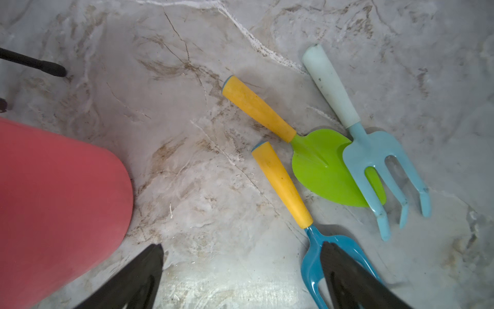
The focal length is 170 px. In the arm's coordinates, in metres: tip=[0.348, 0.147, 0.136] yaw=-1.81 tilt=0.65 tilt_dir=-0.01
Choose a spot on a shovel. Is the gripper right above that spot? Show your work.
Shovel: at (321, 172)
Spot straight below the gripper: (261, 215)
Error right in the picture: about 0.072 m
Error up in the picture: about 0.048 m
Picture right, in the arm's axes = (cos(yaw), sin(yaw)) = (cos(-1.81), sin(-1.81)) = (-0.237, -0.972)
Picture up, in the arm's axes = (-sin(yaw), cos(yaw)) = (0.972, -0.237)
Move = error right * picture right + error up * picture up = 0.072 * (-0.237, -0.972) + 0.048 * (0.972, -0.237) = (0.030, -0.081) m
New position = tip + move = (0.348, 0.147) + (0.030, -0.081) = (0.378, 0.066) m
Length of the move = sqrt(0.030^2 + (-0.081)^2) = 0.086 m
Lined up (within 0.02 m)? 0.086 >= 0.02, so no
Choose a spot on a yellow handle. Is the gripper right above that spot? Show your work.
Yellow handle: at (237, 92)
Spot straight below the gripper: (261, 215)
Error right in the picture: about -0.023 m
Error up in the picture: about 0.131 m
Picture right, in the arm's axes = (cos(yaw), sin(yaw)) = (cos(-1.81), sin(-1.81)) = (-0.237, -0.972)
Picture up, in the arm's axes = (-sin(yaw), cos(yaw)) = (0.972, -0.237)
Move = error right * picture right + error up * picture up = -0.023 * (-0.237, -0.972) + 0.131 * (0.972, -0.237) = (0.133, -0.009) m
New position = tip + move = (0.348, 0.147) + (0.133, -0.009) = (0.481, 0.138) m
Length of the move = sqrt(0.133^2 + (-0.009)^2) = 0.133 m
Lined up (within 0.02 m)? 0.133 >= 0.02, so no
